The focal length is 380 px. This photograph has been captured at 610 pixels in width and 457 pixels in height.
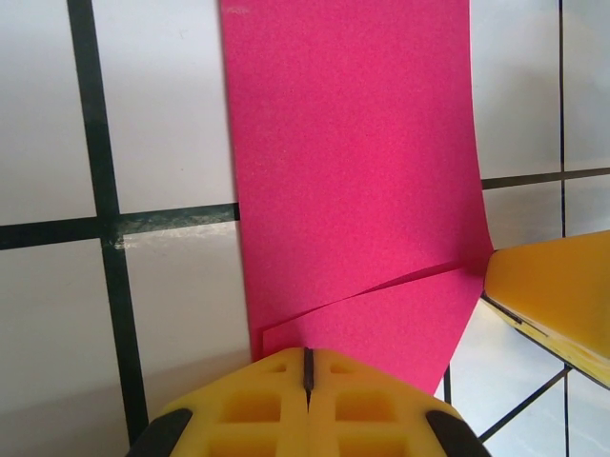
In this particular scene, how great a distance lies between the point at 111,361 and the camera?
71mm

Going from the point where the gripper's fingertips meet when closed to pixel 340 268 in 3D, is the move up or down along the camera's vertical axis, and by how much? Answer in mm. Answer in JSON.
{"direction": "up", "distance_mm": 24}

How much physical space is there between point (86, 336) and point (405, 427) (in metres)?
0.058

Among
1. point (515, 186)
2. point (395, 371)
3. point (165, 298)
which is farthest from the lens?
point (515, 186)

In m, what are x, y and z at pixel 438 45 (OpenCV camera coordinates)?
(0.045, -0.061, 0.123)

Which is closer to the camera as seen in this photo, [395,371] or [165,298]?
[165,298]

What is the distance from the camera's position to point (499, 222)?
15.0 cm

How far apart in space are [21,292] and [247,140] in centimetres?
5.2

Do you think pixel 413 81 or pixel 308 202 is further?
pixel 413 81

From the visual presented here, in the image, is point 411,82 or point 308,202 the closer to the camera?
point 308,202

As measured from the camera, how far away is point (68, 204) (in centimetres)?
6.6

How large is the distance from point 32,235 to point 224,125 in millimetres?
42

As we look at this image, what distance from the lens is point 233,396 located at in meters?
0.070

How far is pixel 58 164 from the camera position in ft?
0.214

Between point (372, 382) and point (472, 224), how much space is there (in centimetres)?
8.7

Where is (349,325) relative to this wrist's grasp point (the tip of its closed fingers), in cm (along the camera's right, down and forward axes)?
(1.1, -0.8, 1.1)

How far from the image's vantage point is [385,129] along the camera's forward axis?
0.111 m

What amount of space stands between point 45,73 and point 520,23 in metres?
0.172

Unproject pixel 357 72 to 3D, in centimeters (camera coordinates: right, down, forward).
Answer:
(1.5, -4.4, 10.4)

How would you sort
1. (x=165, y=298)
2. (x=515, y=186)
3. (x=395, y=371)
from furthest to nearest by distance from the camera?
(x=515, y=186)
(x=395, y=371)
(x=165, y=298)

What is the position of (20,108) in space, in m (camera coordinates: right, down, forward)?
(-0.047, -0.020, 0.062)

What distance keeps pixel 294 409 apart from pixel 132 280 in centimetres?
3.9

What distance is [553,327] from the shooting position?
0.327 ft

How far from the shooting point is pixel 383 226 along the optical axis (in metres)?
0.112

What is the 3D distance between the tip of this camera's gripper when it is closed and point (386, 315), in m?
0.031

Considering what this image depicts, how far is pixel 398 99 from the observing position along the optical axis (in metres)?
0.114

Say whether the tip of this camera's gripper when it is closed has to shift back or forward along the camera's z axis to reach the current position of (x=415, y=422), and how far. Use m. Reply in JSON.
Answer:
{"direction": "back", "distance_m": 0.033}
